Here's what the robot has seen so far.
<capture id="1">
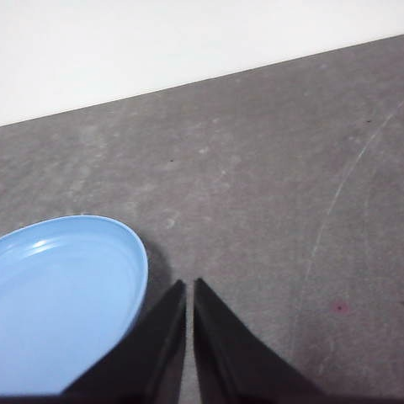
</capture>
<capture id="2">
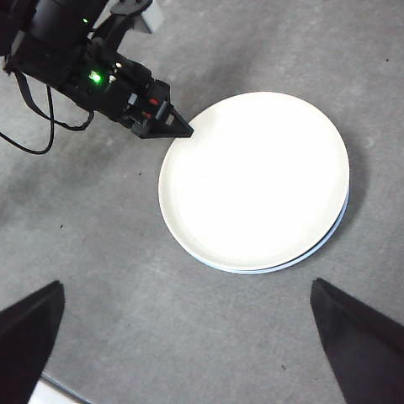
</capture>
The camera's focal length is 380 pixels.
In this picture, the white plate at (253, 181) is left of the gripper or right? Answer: right
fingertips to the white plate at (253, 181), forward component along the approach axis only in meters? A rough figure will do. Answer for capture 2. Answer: 0.31 metres
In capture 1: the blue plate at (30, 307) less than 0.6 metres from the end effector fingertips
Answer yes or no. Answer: yes
